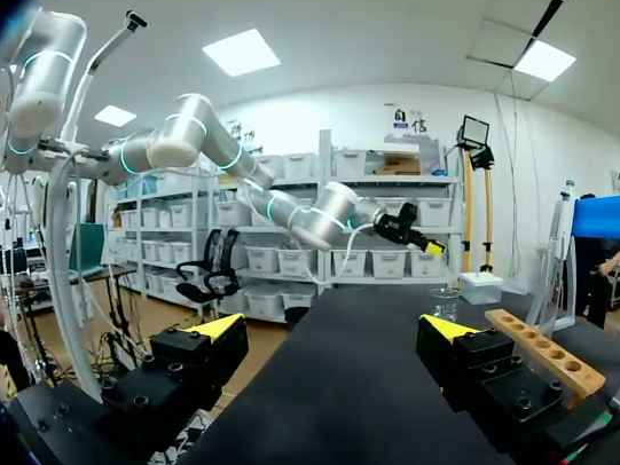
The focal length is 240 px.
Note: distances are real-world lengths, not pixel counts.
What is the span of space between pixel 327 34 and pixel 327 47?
7.26 inches

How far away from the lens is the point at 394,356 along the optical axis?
1.132ft

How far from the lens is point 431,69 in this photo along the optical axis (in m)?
1.887

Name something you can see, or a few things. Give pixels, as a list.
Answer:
- rack (541, 354)

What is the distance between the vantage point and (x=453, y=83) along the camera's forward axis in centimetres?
202.9

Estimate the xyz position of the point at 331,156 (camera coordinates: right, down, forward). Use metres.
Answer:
(0.178, -0.651, 1.991)

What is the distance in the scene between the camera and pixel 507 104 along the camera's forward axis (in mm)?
1897

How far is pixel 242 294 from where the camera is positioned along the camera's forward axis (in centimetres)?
222.0

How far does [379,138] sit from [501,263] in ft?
6.296

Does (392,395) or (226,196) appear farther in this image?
(226,196)

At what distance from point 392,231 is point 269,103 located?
2742 millimetres

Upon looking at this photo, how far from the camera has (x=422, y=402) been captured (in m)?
0.218

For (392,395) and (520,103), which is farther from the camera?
(520,103)

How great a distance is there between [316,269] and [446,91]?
2480 mm

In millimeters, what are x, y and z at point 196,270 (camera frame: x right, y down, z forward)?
(-1216, 402, 2361)

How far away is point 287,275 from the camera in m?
2.063

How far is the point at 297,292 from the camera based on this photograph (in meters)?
2.178
